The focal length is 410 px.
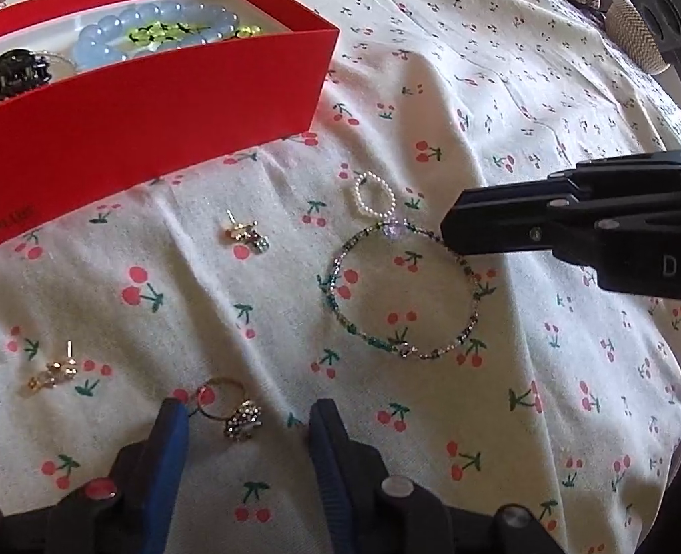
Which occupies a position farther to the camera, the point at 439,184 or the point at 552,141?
the point at 552,141

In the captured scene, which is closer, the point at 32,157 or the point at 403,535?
the point at 403,535

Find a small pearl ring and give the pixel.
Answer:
(373,195)

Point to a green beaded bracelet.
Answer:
[404, 296]

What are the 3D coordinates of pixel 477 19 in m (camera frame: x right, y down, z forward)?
(0.159, -0.266, 0.353)

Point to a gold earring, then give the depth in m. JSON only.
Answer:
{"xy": [53, 370], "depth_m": 0.101}

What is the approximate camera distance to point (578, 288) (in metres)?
0.199

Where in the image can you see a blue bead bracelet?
(156,25)

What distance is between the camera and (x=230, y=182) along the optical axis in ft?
0.510

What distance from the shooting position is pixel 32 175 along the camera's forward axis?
0.103 meters

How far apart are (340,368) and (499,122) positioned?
0.672ft

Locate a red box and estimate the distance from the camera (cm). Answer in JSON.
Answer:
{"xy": [104, 155], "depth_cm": 12.0}

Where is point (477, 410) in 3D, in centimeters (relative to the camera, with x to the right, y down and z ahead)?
(5.2, 4.6, 13.9)

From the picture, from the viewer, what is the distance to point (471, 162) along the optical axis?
7.46 inches

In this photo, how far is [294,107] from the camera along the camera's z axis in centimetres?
16.9

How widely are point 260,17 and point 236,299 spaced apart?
0.136 meters

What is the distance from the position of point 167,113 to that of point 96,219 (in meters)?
0.046

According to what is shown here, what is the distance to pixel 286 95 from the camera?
159mm

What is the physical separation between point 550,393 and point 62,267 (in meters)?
0.195

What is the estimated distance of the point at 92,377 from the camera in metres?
0.105

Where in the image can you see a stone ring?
[230, 410]

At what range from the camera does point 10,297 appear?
4.06 inches

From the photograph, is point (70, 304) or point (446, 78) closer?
point (70, 304)
